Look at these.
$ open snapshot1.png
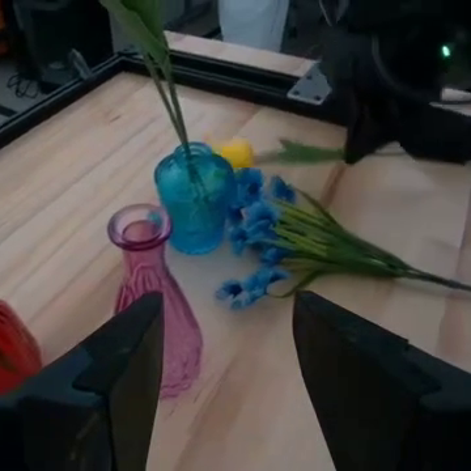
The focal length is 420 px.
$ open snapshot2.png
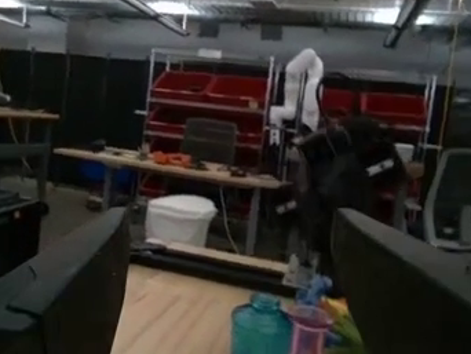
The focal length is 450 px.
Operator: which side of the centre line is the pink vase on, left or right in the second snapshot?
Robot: right
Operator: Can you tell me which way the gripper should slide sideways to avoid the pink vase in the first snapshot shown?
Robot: right
